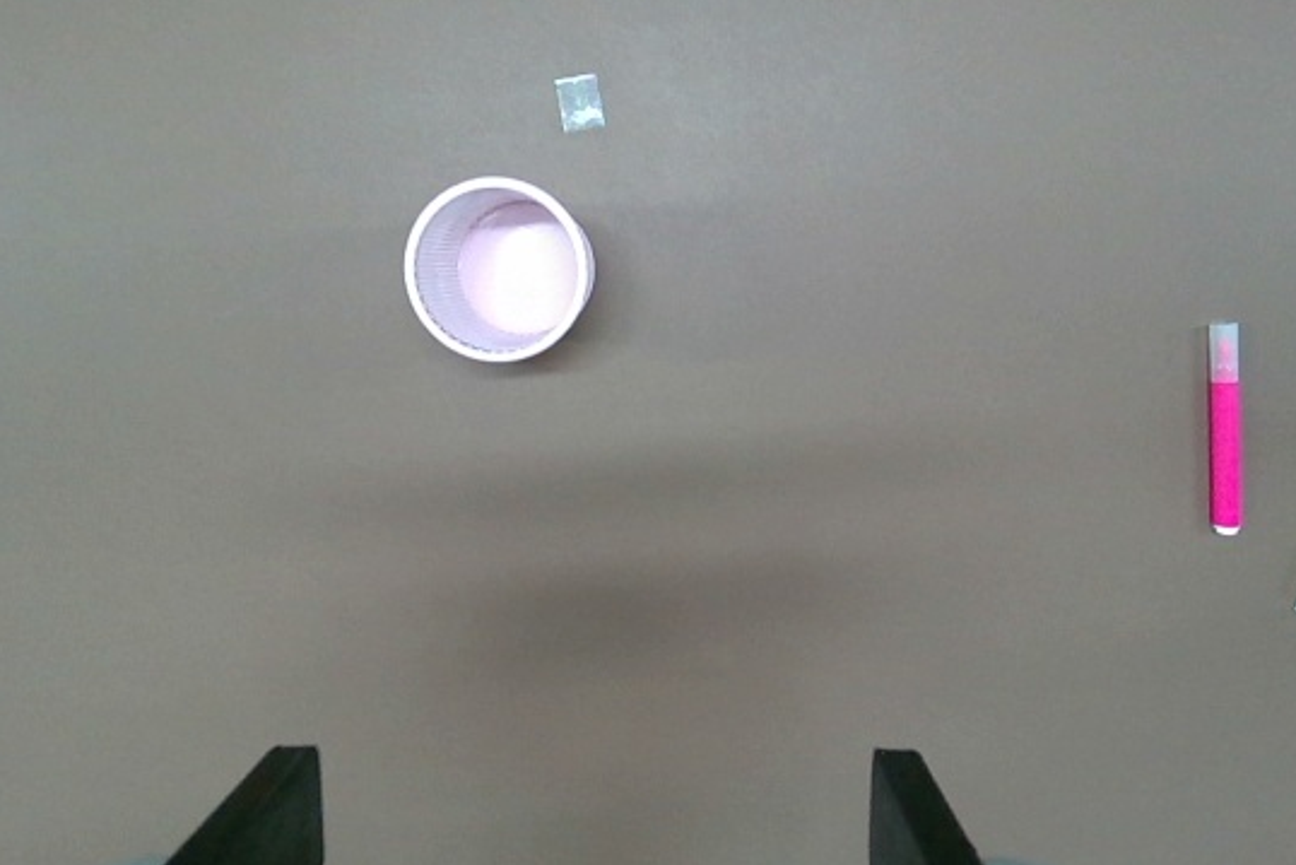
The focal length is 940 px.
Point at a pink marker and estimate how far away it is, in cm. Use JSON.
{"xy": [1224, 454], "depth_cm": 56.7}
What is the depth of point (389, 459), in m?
0.573
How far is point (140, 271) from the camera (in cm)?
55.5
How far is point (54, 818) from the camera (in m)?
0.612
